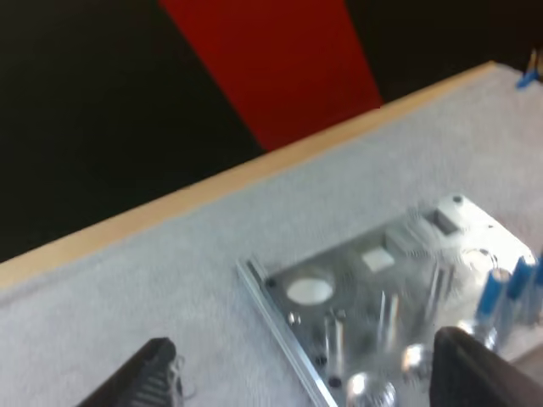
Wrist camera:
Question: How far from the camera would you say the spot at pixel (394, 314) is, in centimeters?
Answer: 42.9 centimeters

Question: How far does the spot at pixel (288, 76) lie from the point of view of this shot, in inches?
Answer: 40.4 inches

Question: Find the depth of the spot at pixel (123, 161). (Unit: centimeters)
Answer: 95.5 centimeters

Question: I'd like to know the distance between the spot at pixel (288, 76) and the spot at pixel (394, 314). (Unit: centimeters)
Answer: 69.8 centimeters

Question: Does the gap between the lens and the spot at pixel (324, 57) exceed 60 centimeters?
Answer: Yes

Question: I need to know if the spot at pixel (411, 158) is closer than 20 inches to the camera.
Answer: No

